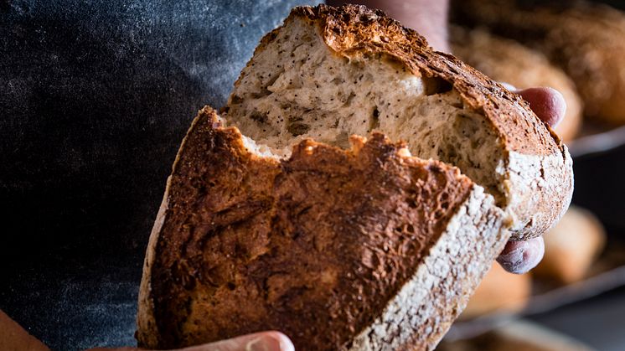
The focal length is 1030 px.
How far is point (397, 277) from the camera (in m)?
0.42
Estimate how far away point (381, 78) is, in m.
0.47
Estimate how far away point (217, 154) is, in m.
0.45
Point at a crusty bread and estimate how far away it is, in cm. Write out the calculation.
Pixel: (400, 105)
Endpoints: (255, 53), (571, 173)
Size in pixels = √((571 - 255)² + (173 - 53)²) = 338 px
True size ≈ 15.5 cm
Depth = focal length · true size / size in pixels = 1030 · 15.5 / 338 = 47.2 cm
